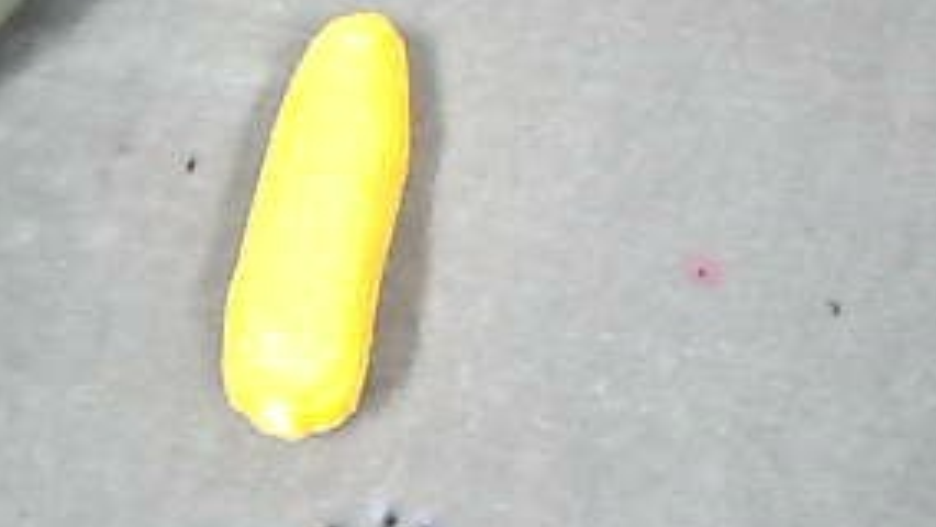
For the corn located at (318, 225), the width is 43 mm.
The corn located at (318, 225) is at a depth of 406 mm.
